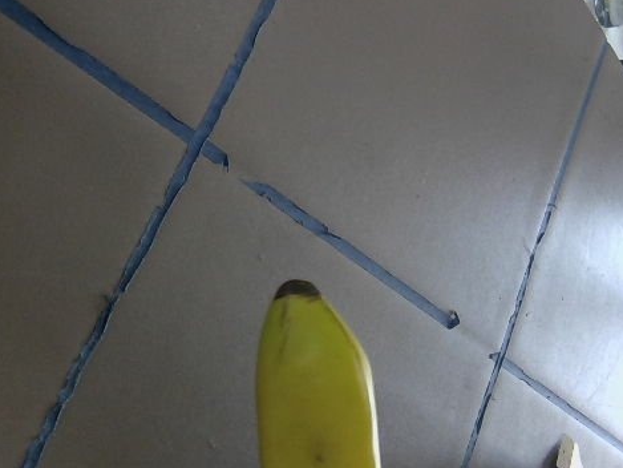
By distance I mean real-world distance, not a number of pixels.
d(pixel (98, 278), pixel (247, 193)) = 0.112 metres
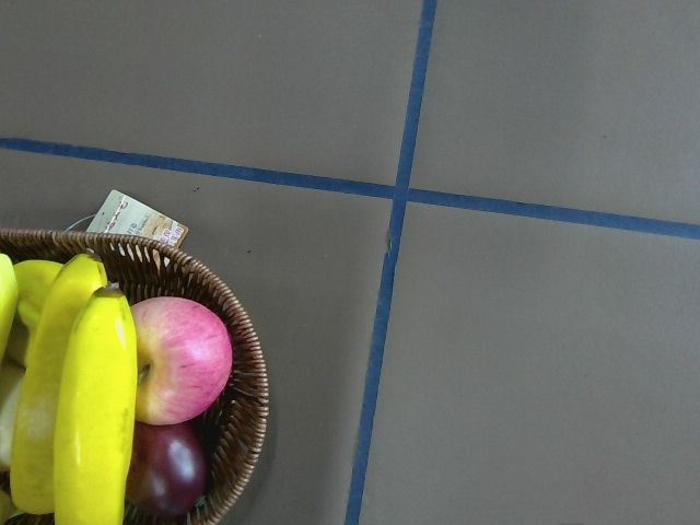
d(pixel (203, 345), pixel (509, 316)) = 0.214 metres
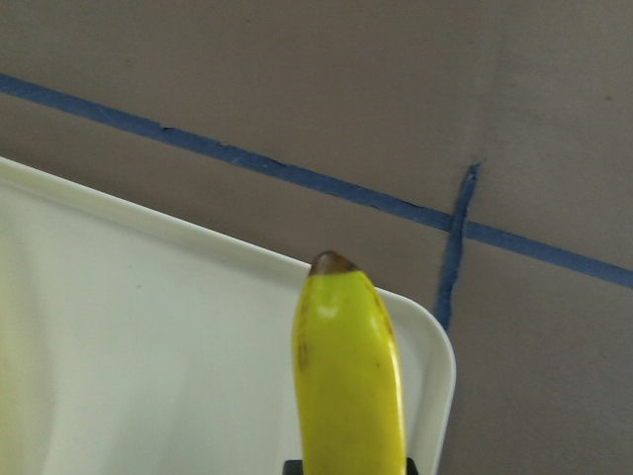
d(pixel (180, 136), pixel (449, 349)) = 0.176 metres
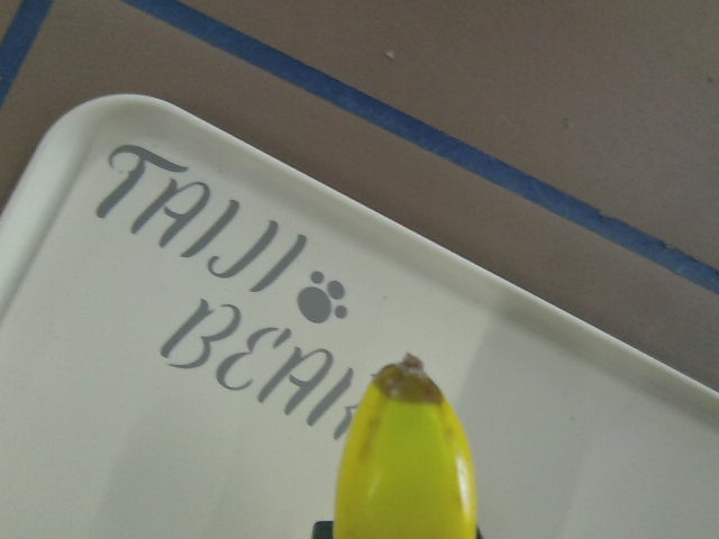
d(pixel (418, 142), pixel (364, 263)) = 0.054 metres
